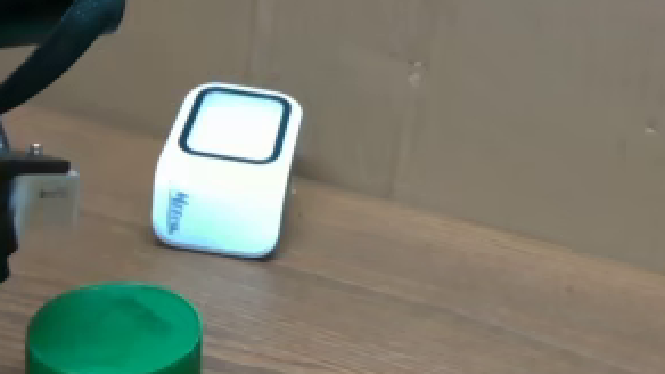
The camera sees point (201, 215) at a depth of 0.515 m.
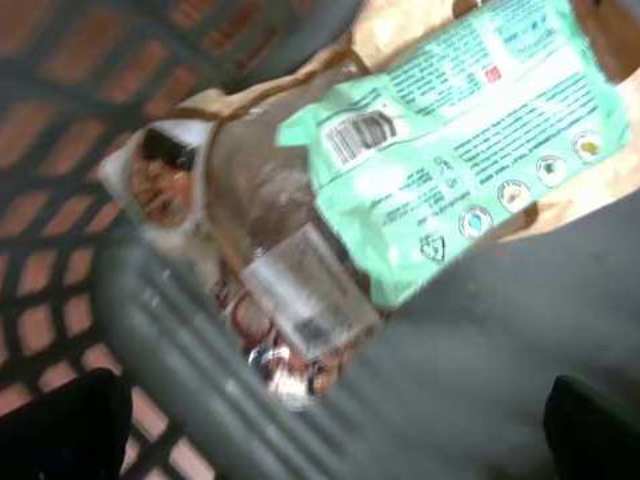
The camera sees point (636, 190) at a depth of 0.187 m.
